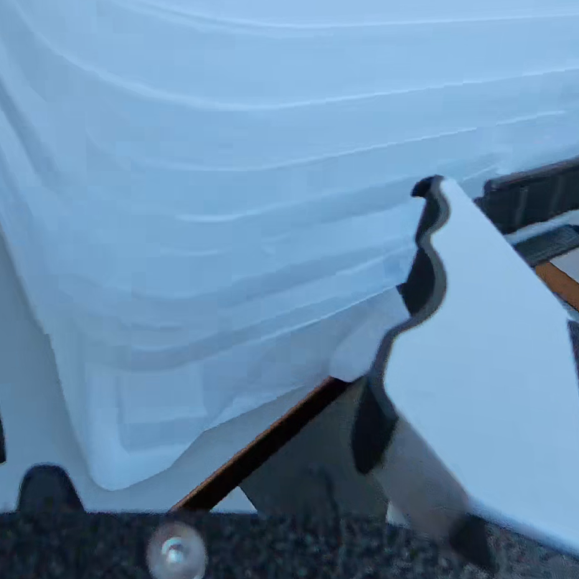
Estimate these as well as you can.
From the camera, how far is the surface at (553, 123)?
6.9 inches

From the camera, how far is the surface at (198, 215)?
4.4 inches

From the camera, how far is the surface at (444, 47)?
4.5 inches

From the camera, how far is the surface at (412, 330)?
3.5 inches

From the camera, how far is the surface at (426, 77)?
4.7 inches

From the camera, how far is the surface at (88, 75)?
3.3 inches

